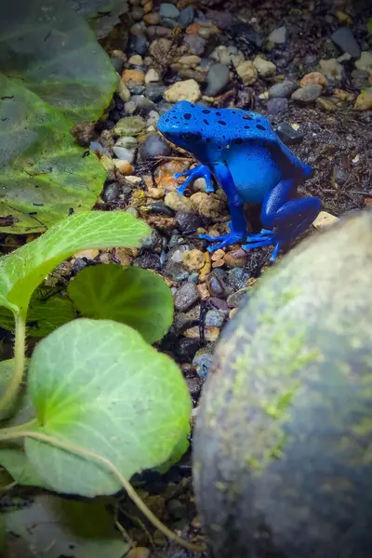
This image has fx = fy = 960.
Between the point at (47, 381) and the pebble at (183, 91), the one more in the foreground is the point at (47, 381).
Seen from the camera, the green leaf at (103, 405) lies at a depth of 17.2 cm.
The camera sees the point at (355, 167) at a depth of 24.7 cm.
